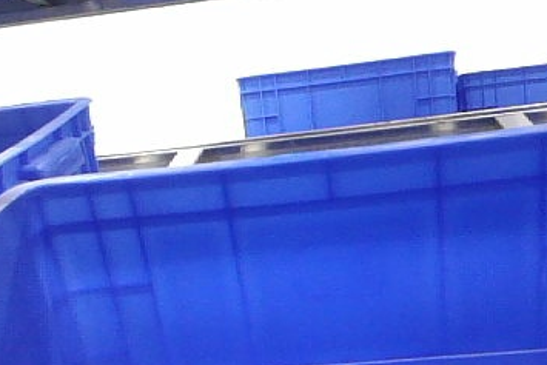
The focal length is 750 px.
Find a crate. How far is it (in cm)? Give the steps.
Location: (406, 87)
Edge pixels: (242, 108), (454, 81)
Size in the image = √((454 − 242)² + (108 − 81)²) = 214 px
True size ≈ 39.5 cm
Distance = focal length × true size ÷ size in the image = 750 × 39.5 ÷ 214 = 138.4 cm
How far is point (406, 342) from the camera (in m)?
0.526
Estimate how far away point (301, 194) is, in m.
0.488
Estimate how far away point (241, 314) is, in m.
0.528
